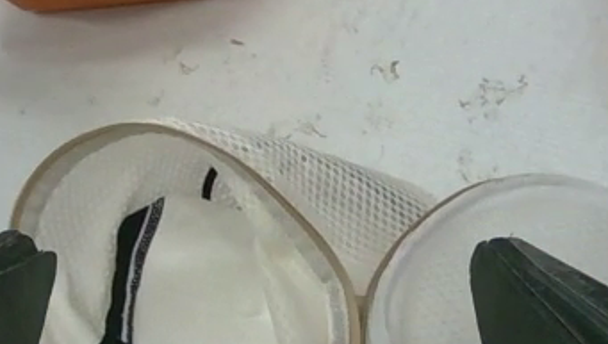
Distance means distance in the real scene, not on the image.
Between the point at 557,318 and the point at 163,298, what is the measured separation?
0.895ft

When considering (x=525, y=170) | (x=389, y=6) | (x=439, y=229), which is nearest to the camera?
(x=439, y=229)

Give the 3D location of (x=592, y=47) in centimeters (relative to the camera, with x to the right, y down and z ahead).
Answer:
(15.6, -6.8, 42.2)

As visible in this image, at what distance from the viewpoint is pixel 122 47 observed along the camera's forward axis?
1.959ft

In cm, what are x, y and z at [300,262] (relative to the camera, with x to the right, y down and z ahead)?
(-0.2, 3.8, 33.0)

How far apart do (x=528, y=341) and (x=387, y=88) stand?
0.355m

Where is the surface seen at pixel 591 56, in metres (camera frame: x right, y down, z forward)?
(0.154, -0.062, 0.420)

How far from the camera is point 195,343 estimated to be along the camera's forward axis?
345 mm

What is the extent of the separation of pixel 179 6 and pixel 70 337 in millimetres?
314

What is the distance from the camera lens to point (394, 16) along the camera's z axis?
493 mm

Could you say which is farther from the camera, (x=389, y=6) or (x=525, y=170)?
(x=389, y=6)

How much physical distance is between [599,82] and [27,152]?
40.5cm

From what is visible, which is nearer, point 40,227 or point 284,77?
point 40,227

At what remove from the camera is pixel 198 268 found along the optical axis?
381 millimetres

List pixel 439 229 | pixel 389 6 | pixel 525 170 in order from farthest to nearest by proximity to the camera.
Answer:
pixel 389 6 → pixel 525 170 → pixel 439 229

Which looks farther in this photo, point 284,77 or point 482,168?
point 284,77

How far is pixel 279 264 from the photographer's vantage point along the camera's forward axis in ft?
1.092

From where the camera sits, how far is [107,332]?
32.2 centimetres

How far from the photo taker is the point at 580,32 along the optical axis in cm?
42.9

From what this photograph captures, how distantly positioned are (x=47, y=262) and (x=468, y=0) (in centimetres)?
37.7

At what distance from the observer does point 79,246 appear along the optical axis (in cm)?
37.3

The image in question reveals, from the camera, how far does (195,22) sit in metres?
0.575

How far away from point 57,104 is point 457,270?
374 millimetres
